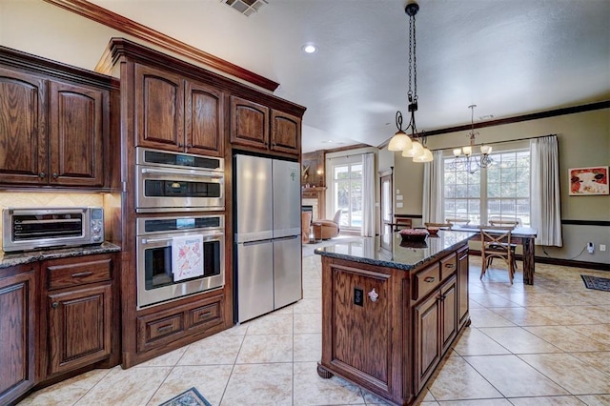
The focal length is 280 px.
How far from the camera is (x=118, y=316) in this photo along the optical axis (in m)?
2.08

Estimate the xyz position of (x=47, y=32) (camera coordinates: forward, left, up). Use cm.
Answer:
(221, 204, 135)

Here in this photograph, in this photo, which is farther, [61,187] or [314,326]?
[314,326]

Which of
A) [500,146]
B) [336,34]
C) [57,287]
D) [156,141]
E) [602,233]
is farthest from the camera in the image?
[500,146]

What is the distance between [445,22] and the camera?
2.54 meters

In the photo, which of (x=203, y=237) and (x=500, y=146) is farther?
(x=500, y=146)

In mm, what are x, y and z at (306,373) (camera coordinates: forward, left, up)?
(2057, -11, -1255)

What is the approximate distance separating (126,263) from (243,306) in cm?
118

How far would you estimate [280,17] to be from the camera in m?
2.46

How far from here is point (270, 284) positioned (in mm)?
3037

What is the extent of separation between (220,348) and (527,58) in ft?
14.9

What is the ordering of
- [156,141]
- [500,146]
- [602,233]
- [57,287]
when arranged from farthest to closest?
[500,146]
[602,233]
[156,141]
[57,287]

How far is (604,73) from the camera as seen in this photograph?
3.75 m

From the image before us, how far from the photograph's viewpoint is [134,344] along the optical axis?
211 centimetres

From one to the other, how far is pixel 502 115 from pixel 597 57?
2243 millimetres

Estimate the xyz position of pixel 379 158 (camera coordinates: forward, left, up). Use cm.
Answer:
(892, -239, 142)

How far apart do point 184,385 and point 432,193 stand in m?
6.13

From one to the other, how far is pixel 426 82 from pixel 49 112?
411 centimetres

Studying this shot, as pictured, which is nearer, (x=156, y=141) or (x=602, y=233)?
(x=156, y=141)

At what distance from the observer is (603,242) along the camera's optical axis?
4770 mm

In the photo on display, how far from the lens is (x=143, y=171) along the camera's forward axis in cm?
213

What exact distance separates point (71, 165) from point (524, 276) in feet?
18.3

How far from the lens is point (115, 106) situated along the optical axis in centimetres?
224
